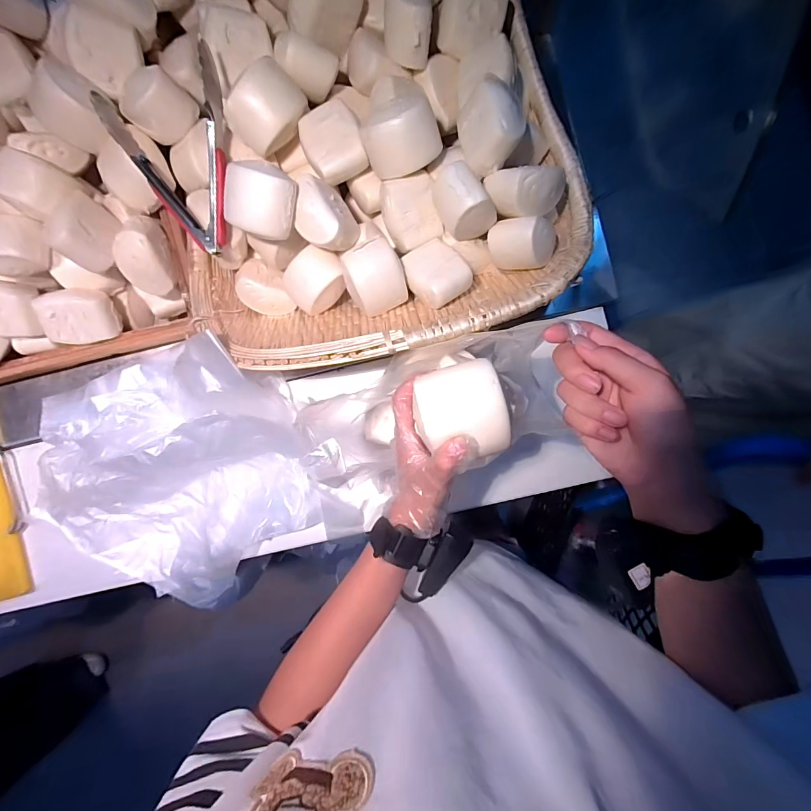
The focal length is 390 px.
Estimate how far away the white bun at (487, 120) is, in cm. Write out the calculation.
Edge pixels: (514, 92), (465, 160)
Real size ≈ 9.4 cm
Size in pixels = sqrt((514 - 465)^2 + (160 - 92)^2) = 84 px
Depth = focal length * real size / size in pixels = 390 * 9.4 / 84 = 43.6 cm
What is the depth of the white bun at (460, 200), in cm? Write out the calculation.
Edge pixels: (441, 169), (480, 237)
Real size ≈ 9.0 cm
Size in pixels = sqrt((480 - 441)^2 + (237 - 169)^2) = 78 px
Depth = focal length * real size / size in pixels = 390 * 9.0 / 78 = 45.0 cm
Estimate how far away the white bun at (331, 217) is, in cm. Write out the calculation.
Edge pixels: (296, 178), (346, 250)
Real size ≈ 10.6 cm
Size in pixels = sqrt((346 - 296)^2 + (250 - 178)^2) = 88 px
Depth = focal length * real size / size in pixels = 390 * 10.6 / 88 = 47.0 cm
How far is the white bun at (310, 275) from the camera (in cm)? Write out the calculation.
Edge pixels: (338, 257), (293, 302)
Real size ≈ 8.3 cm
Size in pixels = sqrt((338 - 293)^2 + (302 - 257)^2) = 64 px
Depth = focal length * real size / size in pixels = 390 * 8.3 / 64 = 50.6 cm
